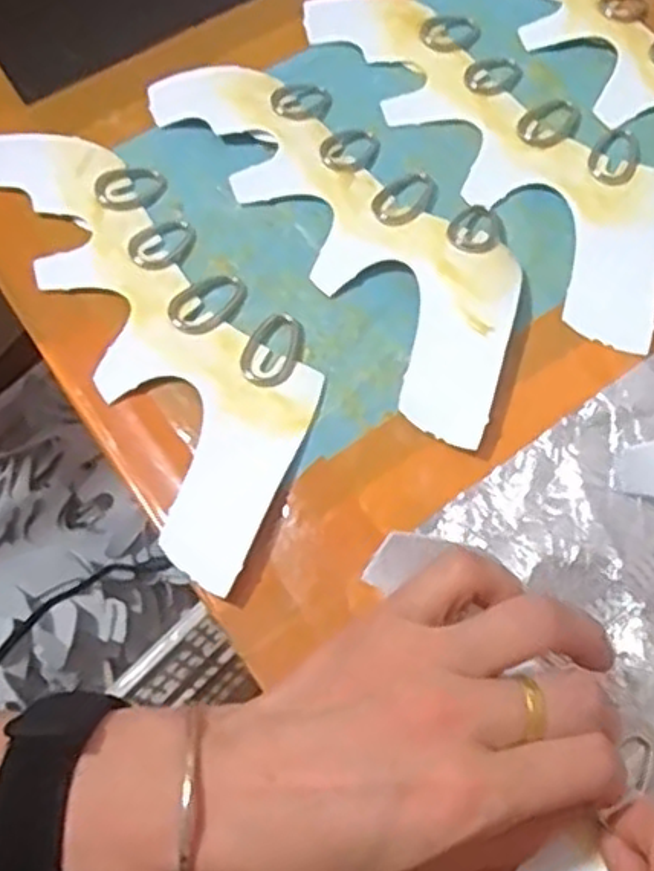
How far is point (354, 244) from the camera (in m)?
0.37
